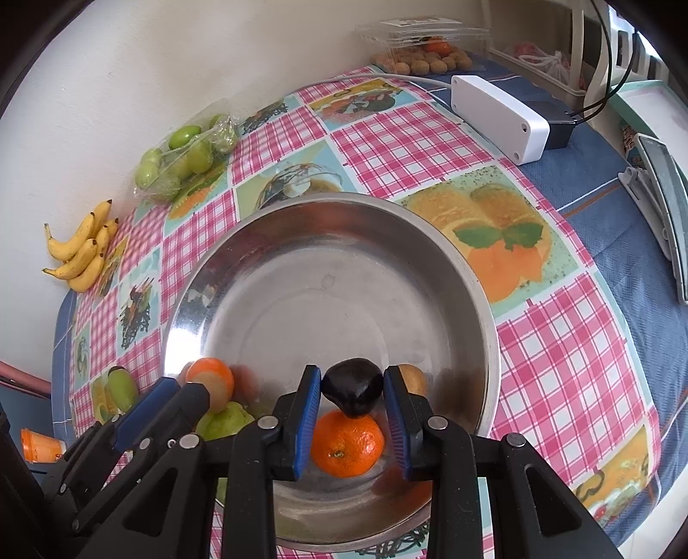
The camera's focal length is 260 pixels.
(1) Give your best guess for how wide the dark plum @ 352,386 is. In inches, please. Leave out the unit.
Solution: 1.1
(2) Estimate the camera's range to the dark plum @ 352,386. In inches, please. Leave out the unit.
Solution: 4.5
